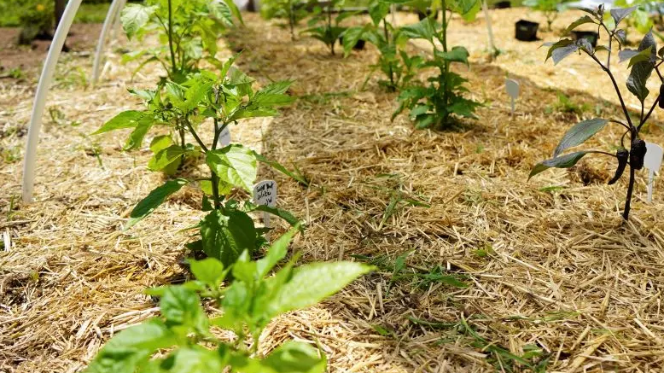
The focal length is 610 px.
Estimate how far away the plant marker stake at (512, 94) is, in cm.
258.6
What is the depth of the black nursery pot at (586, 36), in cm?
473.4
